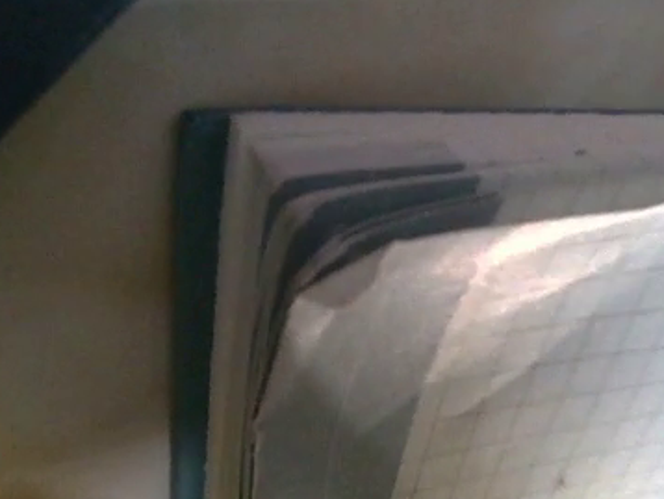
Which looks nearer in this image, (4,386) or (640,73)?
(4,386)

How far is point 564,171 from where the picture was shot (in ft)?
0.210

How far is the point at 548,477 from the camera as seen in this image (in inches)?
3.34

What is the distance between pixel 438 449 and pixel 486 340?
0.55 inches

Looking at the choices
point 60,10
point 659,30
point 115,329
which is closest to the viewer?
point 60,10

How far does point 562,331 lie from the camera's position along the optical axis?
7.0 centimetres

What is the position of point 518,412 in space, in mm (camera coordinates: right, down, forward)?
(19, 17, 75)

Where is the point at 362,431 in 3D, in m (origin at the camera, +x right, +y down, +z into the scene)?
(0.003, 0.016, 0.065)

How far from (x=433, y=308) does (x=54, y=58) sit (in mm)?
34

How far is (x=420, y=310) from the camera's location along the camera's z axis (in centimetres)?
6.0

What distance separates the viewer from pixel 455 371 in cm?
6.6

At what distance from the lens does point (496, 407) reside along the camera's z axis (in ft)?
0.237

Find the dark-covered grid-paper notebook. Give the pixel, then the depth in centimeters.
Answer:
(625,379), 7.9 centimeters

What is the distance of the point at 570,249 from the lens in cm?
6.5

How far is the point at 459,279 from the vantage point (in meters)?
0.060

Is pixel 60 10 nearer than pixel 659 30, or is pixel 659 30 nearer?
pixel 60 10

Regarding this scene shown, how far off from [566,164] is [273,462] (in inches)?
1.44

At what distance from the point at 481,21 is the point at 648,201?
0.88 inches
